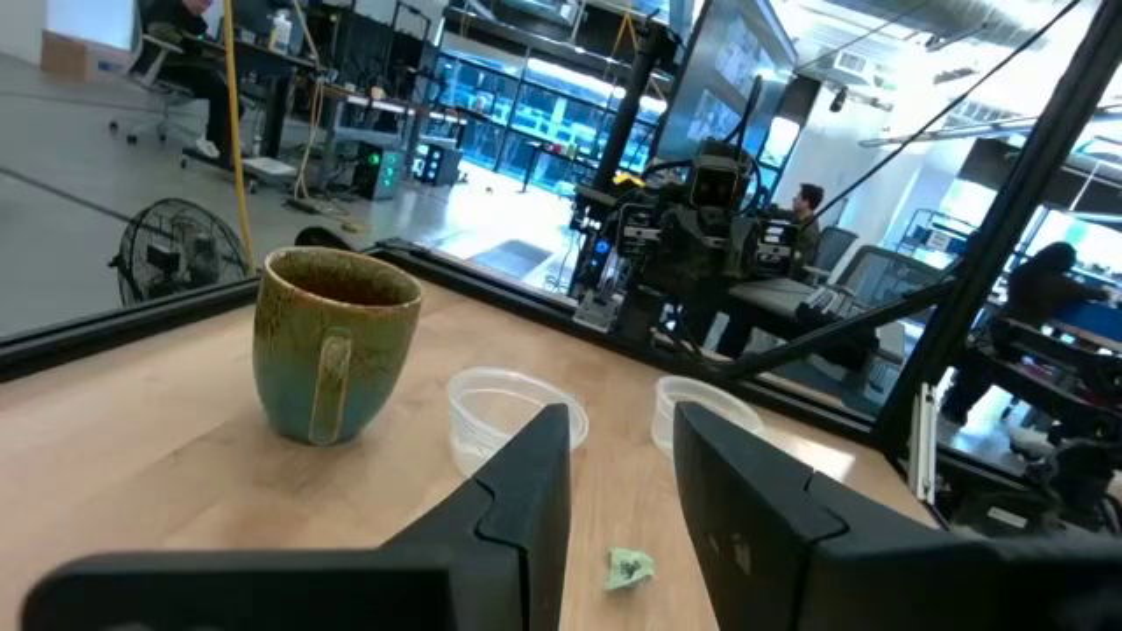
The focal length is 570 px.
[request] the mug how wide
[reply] 9.0cm.
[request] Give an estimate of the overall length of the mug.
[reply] 13.7cm.
